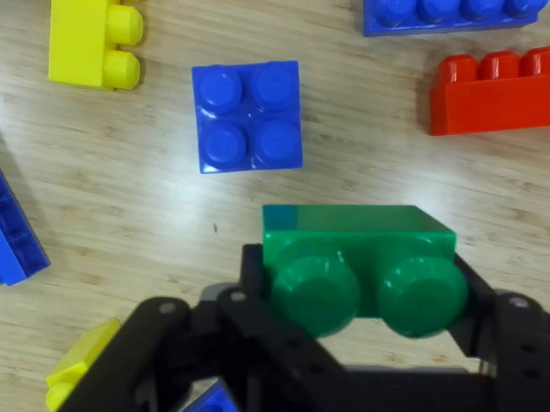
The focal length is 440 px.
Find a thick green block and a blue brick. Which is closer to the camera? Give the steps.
Thick green block: pixel (359, 258), depth: about 14.2 cm
Blue brick: pixel (245, 93), depth: about 25.4 cm
Compare the depths: 14.2 < 25.4
Closer: thick green block
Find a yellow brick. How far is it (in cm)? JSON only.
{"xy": [93, 24], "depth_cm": 30.7}
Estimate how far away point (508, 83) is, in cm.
32.7
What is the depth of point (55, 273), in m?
0.375
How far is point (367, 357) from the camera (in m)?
0.401
